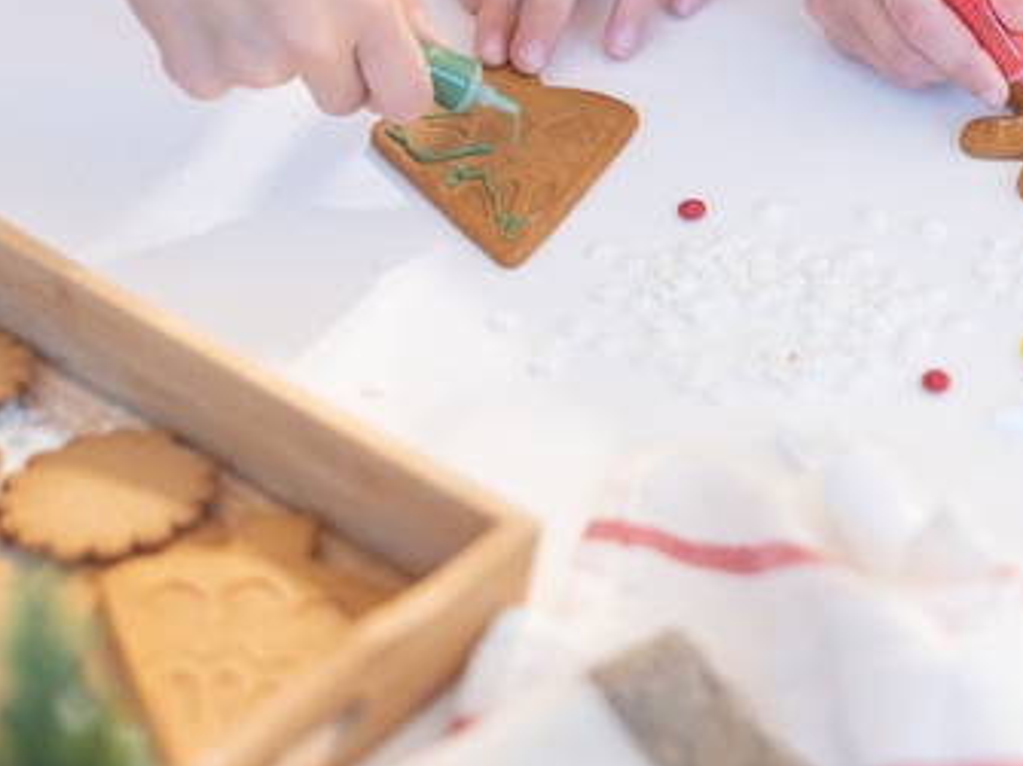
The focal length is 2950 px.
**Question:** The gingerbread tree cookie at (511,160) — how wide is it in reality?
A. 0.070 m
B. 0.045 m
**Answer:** A.

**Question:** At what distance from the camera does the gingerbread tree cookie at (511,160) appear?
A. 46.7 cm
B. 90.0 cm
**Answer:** B.

